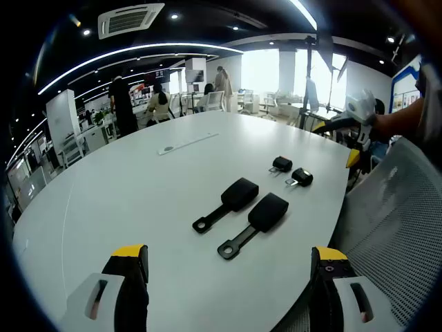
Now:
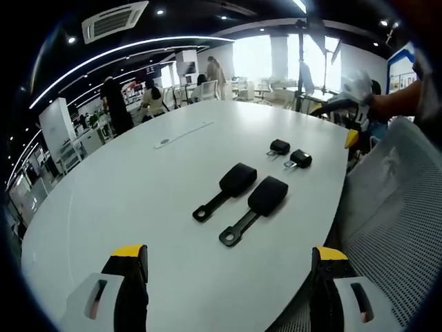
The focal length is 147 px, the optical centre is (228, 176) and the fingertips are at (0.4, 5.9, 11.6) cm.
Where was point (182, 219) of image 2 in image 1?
[182, 229]
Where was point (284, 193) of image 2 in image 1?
[284, 210]
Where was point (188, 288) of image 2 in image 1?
[184, 296]
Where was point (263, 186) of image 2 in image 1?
[264, 202]
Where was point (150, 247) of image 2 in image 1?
[150, 247]
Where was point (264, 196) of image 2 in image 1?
[264, 212]
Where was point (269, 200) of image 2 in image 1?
[269, 216]
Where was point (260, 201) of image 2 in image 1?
[260, 217]
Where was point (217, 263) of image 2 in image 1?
[215, 275]
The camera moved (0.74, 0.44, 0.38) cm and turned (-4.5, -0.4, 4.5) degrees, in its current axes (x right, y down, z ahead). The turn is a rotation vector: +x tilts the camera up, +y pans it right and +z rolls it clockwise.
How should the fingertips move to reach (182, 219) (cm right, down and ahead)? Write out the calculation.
In image 1: (182, 229)
Lens distortion: small
With the camera's turn undone = (182, 229) rotated by (4.5, 0.4, -4.5) degrees = (188, 219)
Parallax in x = 188 - 182 = 6 px, too small to triangulate
Depth ~ 24.5 cm
Right of the camera ~ -8.2 cm
Down from the camera ~ 7.7 cm
From the fingertips = (right, down, depth) - fingertips = (-8.2, 7.7, 24.5) - (0.4, 5.9, 11.6) = (-8.6, 1.8, 12.9) cm
Is that point where the fingertips would close? no
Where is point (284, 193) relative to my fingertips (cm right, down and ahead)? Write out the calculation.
In image 1: (284, 210)
Lens distortion: small
With the camera's turn undone = (284, 210) rotated by (4.5, 0.4, -4.5) degrees = (286, 194)
Parallax in x = 286 - 284 = 2 px, too small to triangulate
Depth ~ 24.9 cm
Right of the camera ~ 10.1 cm
Down from the camera ~ 3.0 cm
From the fingertips = (right, down, depth) - fingertips = (10.1, 3.0, 24.9) - (0.4, 5.9, 11.6) = (9.7, -2.9, 13.3) cm
Is that point where the fingertips would close? no
